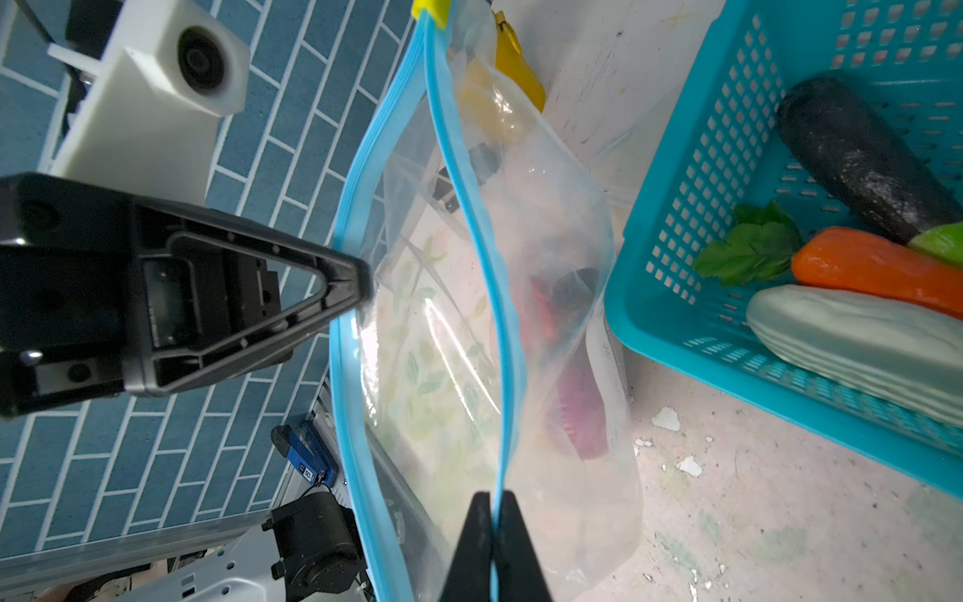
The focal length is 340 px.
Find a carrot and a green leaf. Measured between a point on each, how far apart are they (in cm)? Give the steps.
Carrot: at (875, 271), depth ≈ 19.9 cm
Green leaf: at (750, 250), depth ≈ 24.0 cm
Difference in the image plane ≈ 4.6 cm
Depth difference = 24.0 - 19.9 = 4.1 cm
Total distance = √(difference in the image plane² + depth difference²) = √(4.6² + 4.1²) = 6.2 cm
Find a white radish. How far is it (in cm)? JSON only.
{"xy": [854, 339], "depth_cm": 19.1}
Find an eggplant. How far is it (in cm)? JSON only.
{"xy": [859, 156], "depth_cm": 21.2}
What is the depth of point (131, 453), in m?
0.490
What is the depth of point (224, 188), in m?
0.454
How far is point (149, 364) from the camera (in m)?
0.107
